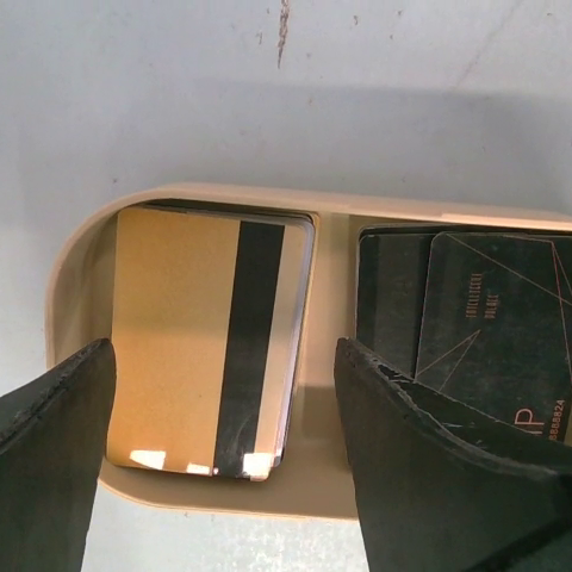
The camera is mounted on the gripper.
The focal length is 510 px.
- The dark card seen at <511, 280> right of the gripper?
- Yep
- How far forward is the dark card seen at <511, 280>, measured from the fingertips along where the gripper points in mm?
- 22 mm
